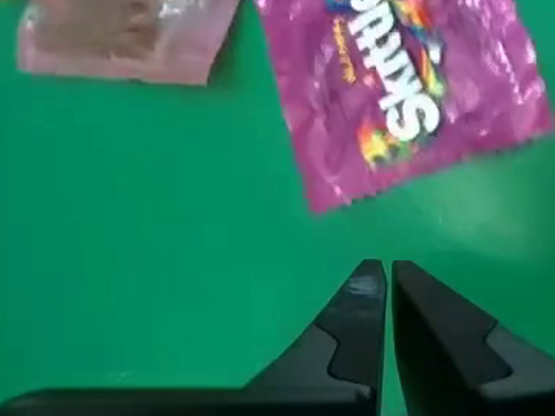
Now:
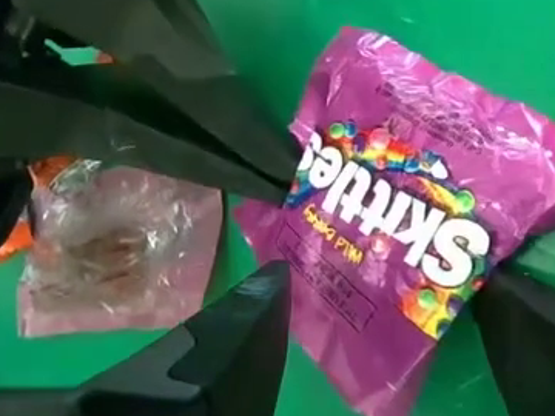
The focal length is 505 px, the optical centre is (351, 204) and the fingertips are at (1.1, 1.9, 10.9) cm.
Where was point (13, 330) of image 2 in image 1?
[13, 63]
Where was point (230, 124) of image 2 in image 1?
out of view
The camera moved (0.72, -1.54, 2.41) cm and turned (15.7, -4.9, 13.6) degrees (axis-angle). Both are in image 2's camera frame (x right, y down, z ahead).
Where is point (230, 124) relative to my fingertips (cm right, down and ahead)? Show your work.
Same point in image 1: out of view, so can't triangulate
Estimated depth ≈ 13.2 cm
Right of the camera = (x - centre x) · depth / focal length = (230 - 351) · 13.2 / 505 = -3.2 cm
Down from the camera = (y - centre y) · depth / focal length = (124 - 204) · 13.2 / 505 = -2.1 cm
Offset = (right, down, depth) - fingertips = (-3.2, -2.1, 13.2) - (1.1, 1.9, 10.9) = (-4.3, -4.0, 2.3) cm
Is that point where the fingertips would close? no
